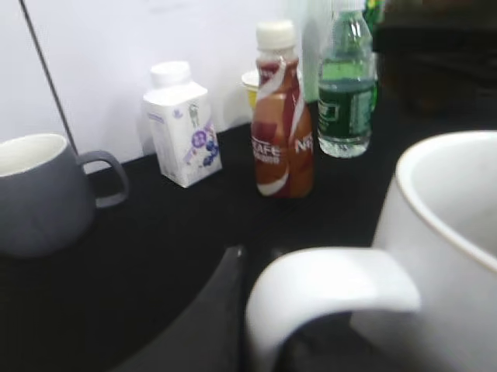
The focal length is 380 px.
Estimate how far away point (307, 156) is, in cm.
35.5
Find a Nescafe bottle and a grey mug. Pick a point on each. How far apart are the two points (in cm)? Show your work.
Nescafe bottle: pixel (282, 127), depth ≈ 33.4 cm
Grey mug: pixel (49, 203), depth ≈ 31.5 cm
Gap in the image plane ≈ 20.3 cm
Depth gap = 33.4 - 31.5 = 1.9 cm
Total distance = √(gap in the image plane² + depth gap²) = √(20.3² + 1.9²) = 20.4 cm
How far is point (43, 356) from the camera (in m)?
0.243
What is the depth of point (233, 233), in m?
0.331
